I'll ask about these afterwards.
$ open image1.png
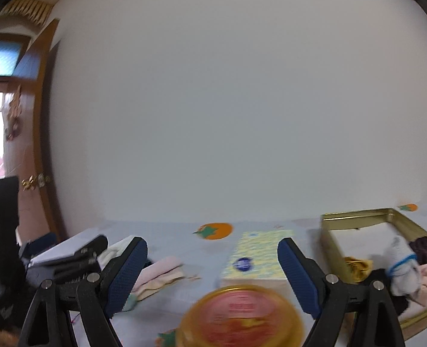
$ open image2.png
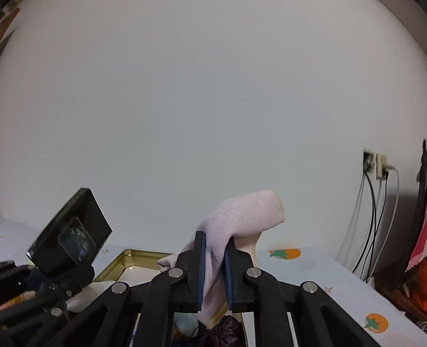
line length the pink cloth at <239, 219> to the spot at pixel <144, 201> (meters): 0.36
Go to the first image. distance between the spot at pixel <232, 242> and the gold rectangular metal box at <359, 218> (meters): 0.29
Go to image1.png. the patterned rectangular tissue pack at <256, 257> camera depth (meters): 0.22
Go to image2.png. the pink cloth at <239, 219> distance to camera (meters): 0.12
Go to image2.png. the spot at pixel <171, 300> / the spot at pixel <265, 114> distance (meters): 0.45
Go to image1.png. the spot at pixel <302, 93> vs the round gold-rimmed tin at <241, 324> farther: spot at pixel <302, 93>
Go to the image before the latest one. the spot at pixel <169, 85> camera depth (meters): 0.45
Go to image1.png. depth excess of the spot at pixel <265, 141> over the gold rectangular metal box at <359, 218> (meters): 0.13
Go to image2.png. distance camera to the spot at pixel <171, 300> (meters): 0.06
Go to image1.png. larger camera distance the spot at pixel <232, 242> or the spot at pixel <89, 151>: spot at pixel <89, 151>
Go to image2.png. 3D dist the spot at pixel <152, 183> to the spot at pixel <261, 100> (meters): 0.34
